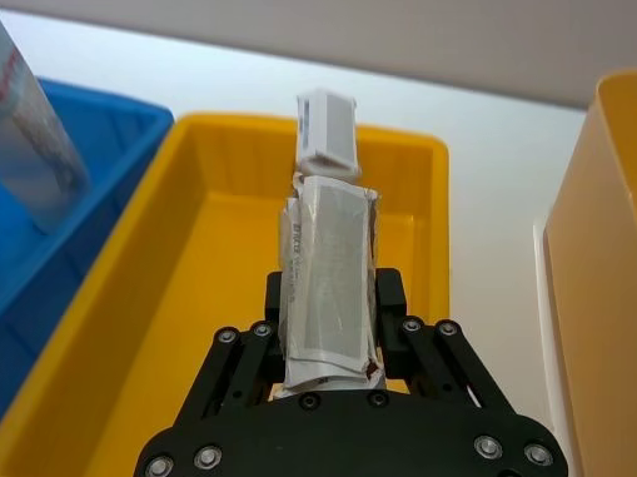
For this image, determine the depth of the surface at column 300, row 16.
47.0 centimetres
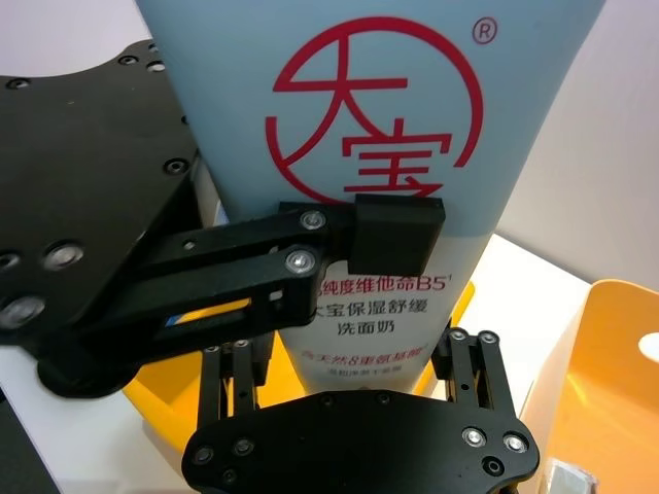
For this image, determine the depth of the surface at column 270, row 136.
8.0 centimetres
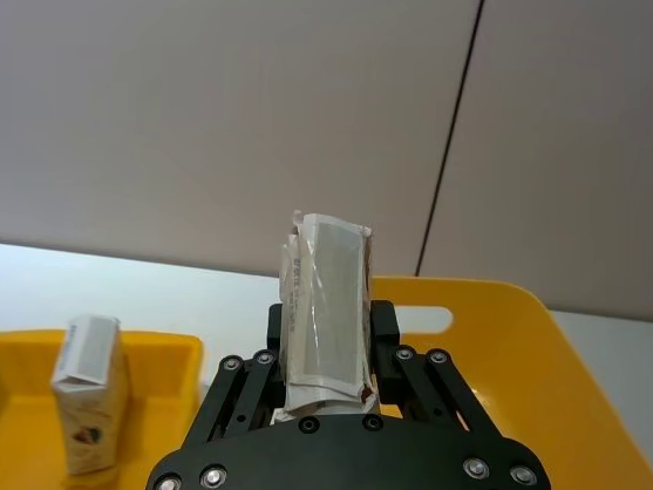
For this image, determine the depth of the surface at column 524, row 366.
38.7 centimetres
